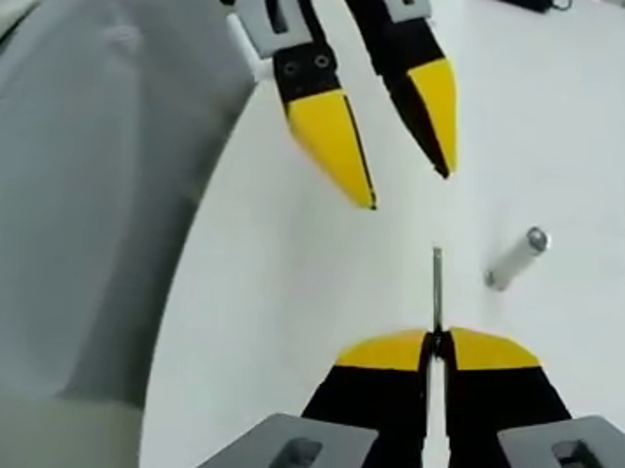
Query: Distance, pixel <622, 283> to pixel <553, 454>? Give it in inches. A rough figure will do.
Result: 9
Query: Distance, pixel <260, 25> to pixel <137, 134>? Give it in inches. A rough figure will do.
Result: 6
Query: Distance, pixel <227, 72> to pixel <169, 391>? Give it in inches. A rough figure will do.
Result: 9
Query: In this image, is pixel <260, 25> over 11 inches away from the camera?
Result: no
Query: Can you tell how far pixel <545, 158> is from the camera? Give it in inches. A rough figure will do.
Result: 9
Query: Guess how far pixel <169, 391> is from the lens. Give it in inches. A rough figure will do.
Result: 8
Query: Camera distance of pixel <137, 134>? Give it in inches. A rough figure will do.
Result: 9
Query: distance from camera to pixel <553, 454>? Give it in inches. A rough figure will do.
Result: 2
